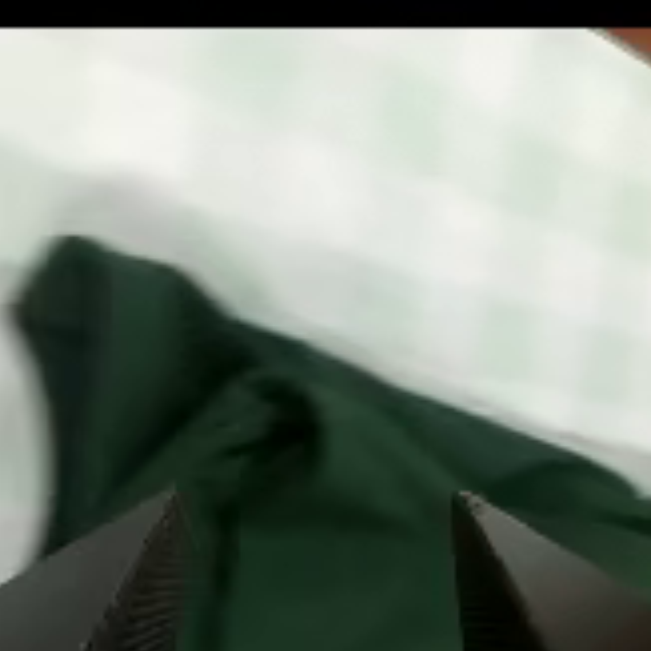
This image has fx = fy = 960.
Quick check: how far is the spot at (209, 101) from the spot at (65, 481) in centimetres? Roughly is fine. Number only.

14

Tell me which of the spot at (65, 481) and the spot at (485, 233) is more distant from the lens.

spot at (485, 233)

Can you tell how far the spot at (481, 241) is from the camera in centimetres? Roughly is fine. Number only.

43

